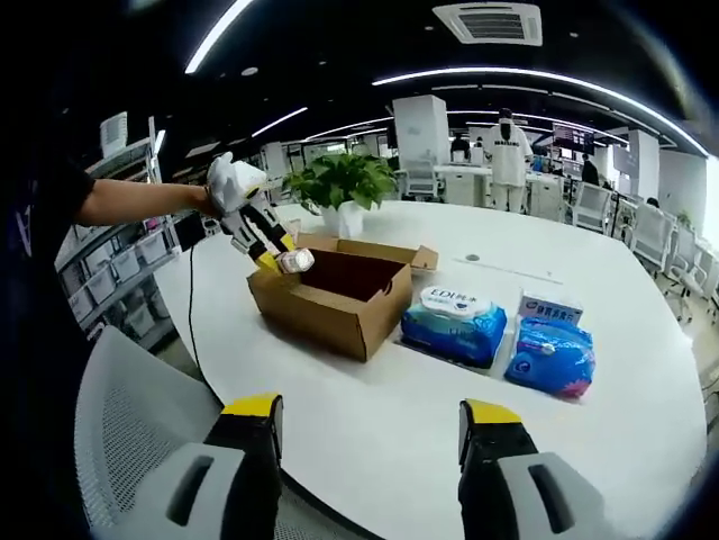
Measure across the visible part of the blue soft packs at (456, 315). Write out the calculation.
Actual size ≈ 10.2 cm
Opposite edges: (442, 356), (465, 291)
Size in the image = √((465 − 442)² + (356 − 291)²) = 69 px
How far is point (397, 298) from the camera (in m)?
0.380
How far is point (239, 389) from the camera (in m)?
0.310
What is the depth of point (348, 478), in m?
0.195
